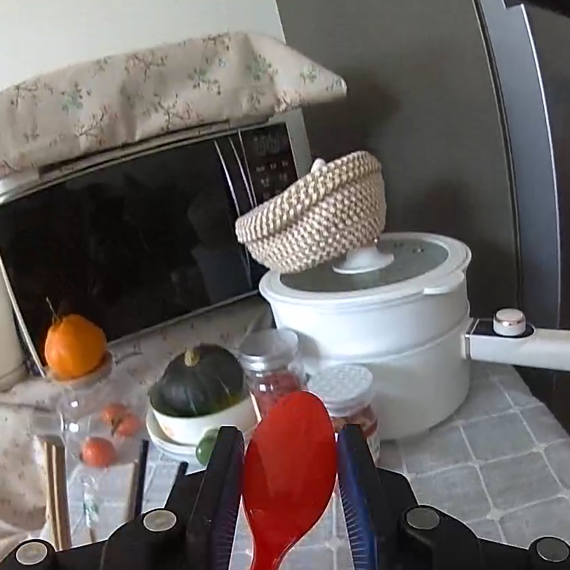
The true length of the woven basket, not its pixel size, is sixteen centimetres.
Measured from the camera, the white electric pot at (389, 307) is thirty-eight centimetres away.
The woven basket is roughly nine centimetres across.
